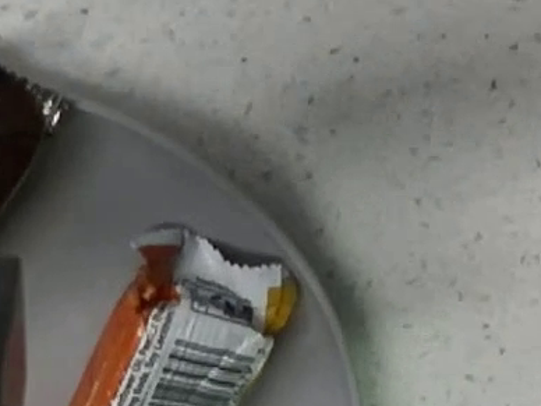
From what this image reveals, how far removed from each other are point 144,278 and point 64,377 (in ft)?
0.14

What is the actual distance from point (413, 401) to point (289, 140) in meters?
0.10

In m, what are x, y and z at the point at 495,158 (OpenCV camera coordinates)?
(0.061, -0.012, 0.295)

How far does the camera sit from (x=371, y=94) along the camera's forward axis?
0.28 m

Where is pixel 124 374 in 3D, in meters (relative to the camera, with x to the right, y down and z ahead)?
(-0.039, 0.045, 0.268)

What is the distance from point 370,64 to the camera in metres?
0.27

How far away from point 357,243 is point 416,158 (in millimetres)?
29

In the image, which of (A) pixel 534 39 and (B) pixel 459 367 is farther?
(B) pixel 459 367

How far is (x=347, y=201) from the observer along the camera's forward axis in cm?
28.9

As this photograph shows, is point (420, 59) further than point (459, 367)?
No

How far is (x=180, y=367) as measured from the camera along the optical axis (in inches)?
10.77

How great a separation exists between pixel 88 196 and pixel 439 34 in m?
0.10

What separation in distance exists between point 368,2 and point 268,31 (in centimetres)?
2.6

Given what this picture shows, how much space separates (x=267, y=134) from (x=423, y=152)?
4.5 cm

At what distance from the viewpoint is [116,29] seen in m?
0.25

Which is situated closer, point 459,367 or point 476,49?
point 476,49

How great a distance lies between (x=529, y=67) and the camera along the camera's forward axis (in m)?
0.28

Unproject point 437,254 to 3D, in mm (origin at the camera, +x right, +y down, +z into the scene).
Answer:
(47, 15, 304)

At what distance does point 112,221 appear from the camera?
26.7cm

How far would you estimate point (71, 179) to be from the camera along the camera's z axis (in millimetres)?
259

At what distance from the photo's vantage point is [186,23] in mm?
253
